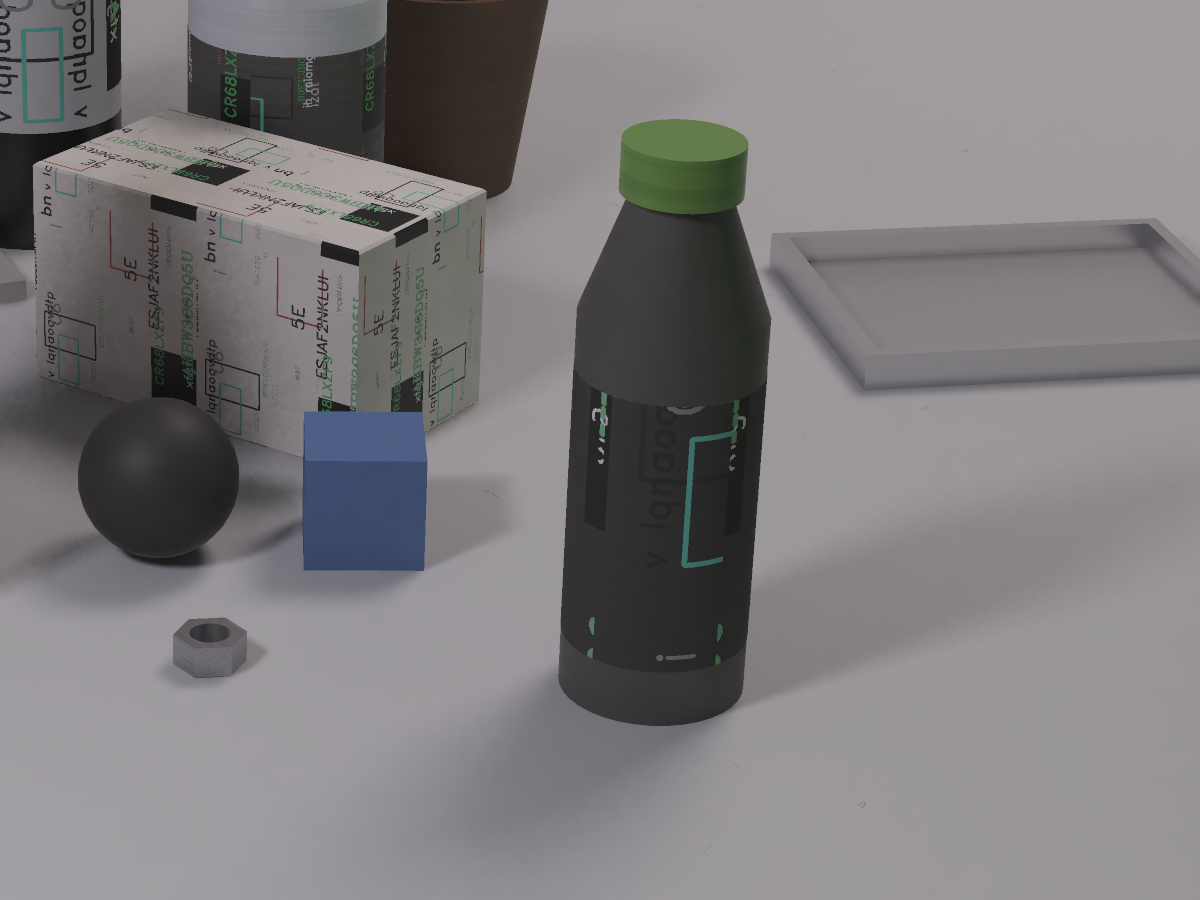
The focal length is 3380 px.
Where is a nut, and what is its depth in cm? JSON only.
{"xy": [209, 647], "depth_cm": 84.3}
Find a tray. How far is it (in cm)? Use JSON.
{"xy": [998, 301], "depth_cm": 109.7}
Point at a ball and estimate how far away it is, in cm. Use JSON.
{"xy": [158, 477], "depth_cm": 88.0}
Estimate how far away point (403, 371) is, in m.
0.97
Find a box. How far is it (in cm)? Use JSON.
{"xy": [256, 277], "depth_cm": 95.3}
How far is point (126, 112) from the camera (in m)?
1.23
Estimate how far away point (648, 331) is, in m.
0.79
